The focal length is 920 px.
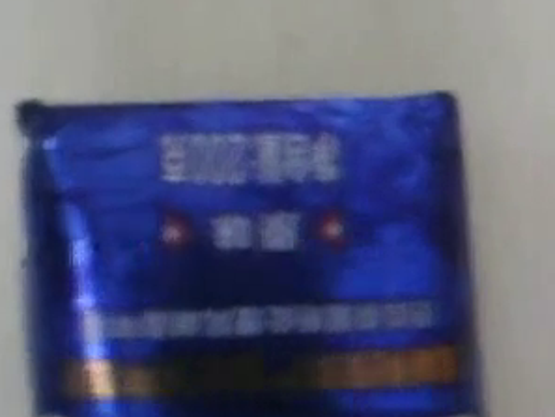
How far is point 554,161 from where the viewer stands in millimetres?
134

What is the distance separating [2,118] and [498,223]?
7.4 centimetres

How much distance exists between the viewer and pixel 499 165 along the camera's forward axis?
5.31 inches

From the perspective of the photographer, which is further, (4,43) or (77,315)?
(4,43)

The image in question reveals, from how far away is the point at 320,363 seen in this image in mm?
91

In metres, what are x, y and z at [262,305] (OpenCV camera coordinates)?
(-0.001, 0.010, 0.091)

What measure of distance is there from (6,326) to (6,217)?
16 mm

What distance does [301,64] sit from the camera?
0.14 metres

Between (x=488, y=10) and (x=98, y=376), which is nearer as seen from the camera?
(x=98, y=376)

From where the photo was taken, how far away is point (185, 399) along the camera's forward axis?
9.0 cm

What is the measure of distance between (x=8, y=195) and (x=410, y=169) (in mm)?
69

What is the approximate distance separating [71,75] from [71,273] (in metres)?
0.05

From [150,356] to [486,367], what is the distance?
2.44 inches

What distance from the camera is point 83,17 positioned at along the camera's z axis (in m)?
0.14

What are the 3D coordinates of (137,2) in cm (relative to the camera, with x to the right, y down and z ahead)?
(-2.0, -3.0, 13.8)

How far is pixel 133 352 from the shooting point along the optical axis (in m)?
0.09

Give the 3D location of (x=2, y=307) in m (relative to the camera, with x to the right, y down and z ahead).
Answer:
(-0.040, 0.014, 0.138)

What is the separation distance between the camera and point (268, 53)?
0.14 metres

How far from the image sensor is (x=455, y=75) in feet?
0.44

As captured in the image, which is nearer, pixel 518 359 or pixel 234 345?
pixel 234 345
